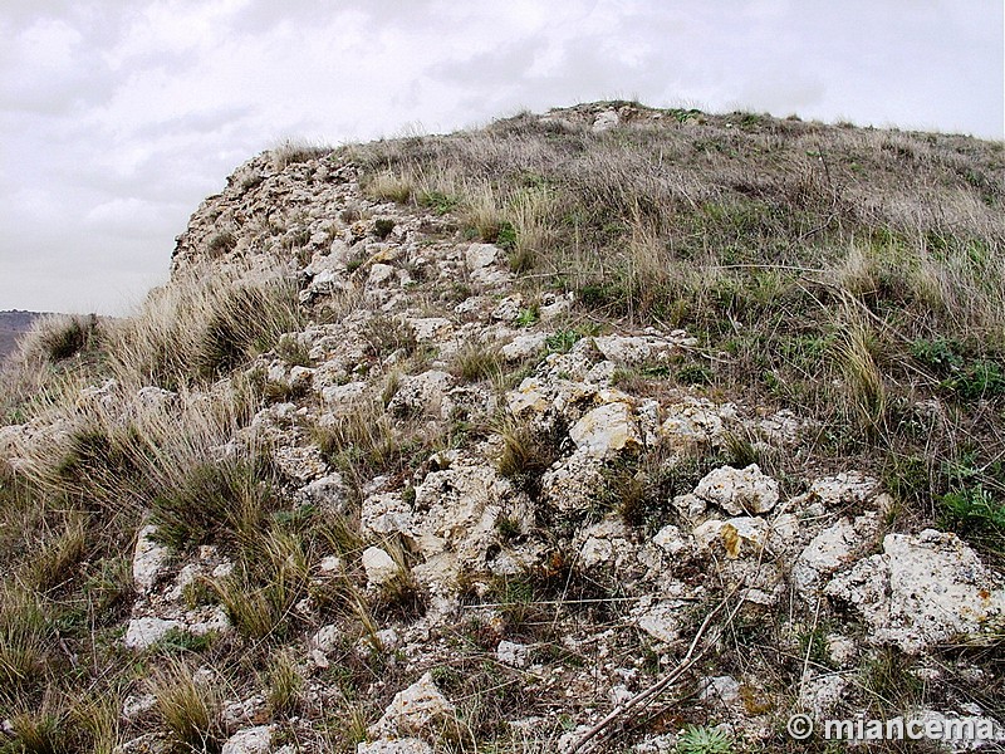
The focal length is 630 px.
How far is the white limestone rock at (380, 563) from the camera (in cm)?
333.8
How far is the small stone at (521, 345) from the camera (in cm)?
456.2
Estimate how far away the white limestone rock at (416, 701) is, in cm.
255.7
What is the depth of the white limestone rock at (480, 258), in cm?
629.5
